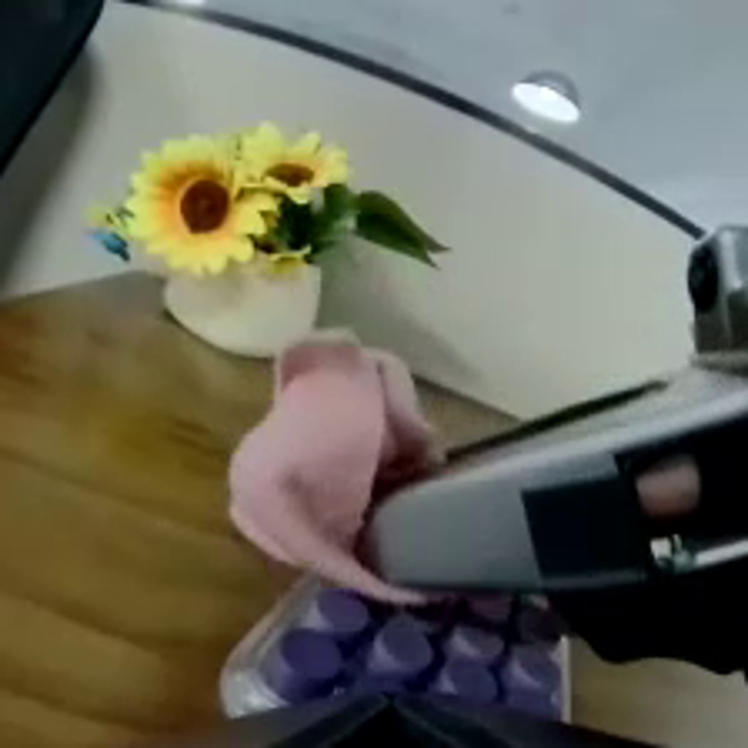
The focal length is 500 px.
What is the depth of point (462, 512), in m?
0.109
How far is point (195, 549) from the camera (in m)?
0.175
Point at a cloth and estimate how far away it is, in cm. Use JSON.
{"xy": [325, 455], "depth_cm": 11.5}
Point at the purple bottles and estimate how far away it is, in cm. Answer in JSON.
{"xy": [422, 662], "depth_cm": 13.5}
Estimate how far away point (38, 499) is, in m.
0.161
